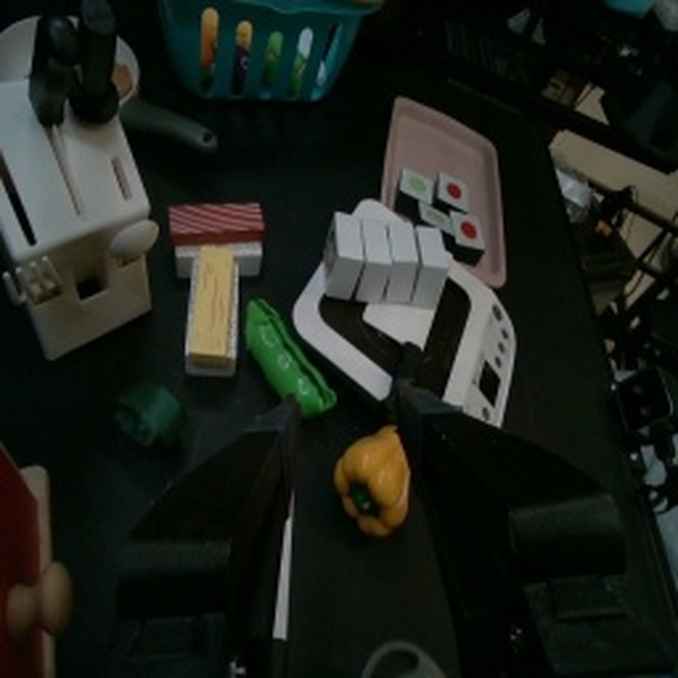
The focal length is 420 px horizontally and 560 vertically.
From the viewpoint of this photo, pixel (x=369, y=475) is twenty-seven centimetres away.
